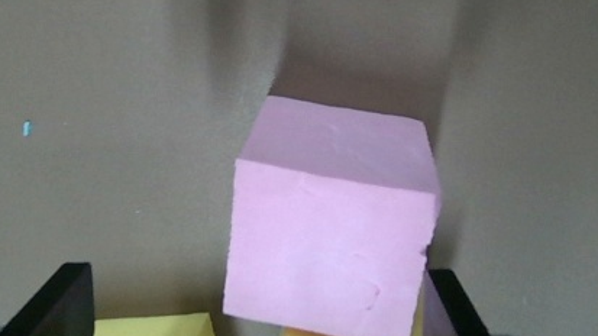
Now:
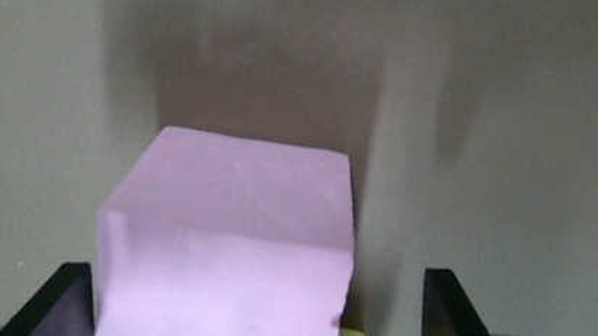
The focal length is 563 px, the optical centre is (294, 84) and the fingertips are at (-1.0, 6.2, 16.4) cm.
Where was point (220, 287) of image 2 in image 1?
[332, 222]
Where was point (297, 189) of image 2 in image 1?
[387, 147]
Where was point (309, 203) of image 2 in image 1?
[398, 157]
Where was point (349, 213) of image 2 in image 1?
[432, 166]
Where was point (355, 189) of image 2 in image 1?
[433, 148]
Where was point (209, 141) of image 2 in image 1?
[307, 108]
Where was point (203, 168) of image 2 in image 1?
[308, 130]
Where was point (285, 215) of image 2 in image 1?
[382, 166]
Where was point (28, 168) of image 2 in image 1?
[146, 131]
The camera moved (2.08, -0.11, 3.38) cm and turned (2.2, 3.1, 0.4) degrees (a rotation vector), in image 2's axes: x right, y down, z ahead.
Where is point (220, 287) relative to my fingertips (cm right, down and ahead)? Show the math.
Match in image 1: (332, 222)
Lens distortion: small
Corrected for the turn = (332, 222) rotated by (-2.2, -3.1, -0.4) degrees = (303, 245)
Shift in x = 303 - 220 = 83 px
Pixels from centre = 303 - 294 = 9 px
Depth = (focal length * move right - pixels from centre * move ahead) / shift = (563 * 2.08 - 9 * 3.38) / 83 = (1171.04 - 30.42) / 83 = 1140.62 / 83 = 13.7 cm
Right of the camera = (x - centre x) * depth / focal length = (220 - 294) * 13.7 / 563 = -1.8 cm
Down from the camera = (y - centre y) * depth / focal length = (287 - 84) * 13.7 / 563 = 4.9 cm
Offset = (right, down, depth) - fingertips = (-1.8, 4.9, 13.7) - (-1.0, 6.2, 16.4) = (-0.8, -1.3, -2.7) cm
Is that point where the fingertips would close? maybe
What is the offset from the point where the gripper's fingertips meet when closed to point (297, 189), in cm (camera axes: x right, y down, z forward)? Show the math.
Match in image 1: (387, 147)
Lens distortion: small
Corrected for the turn = (387, 147) rotated by (-2.2, -3.1, -0.4) degrees = (357, 168)
Shift in x = 357 - 297 = 60 px
Pixels from centre = 357 - 294 = 63 px
Depth = (focal length * move right - pixels from centre * move ahead) / shift = (563 * 2.08 - 63 * 3.38) / 60 = (1171.04 - 212.94) / 60 = 958.1 / 60 = 16.0 cm
Right of the camera = (x - centre x) * depth / focal length = (297 - 294) * 16.0 / 563 = 0.1 cm
Down from the camera = (y - centre y) * depth / focal length = (189 - 84) * 16.0 / 563 = 3.0 cm
Offset = (right, down, depth) - fingertips = (0.1, 3.0, 16.0) - (-1.0, 6.2, 16.4) = (1.1, -3.2, -0.4) cm
Is that point where the fingertips would close? no
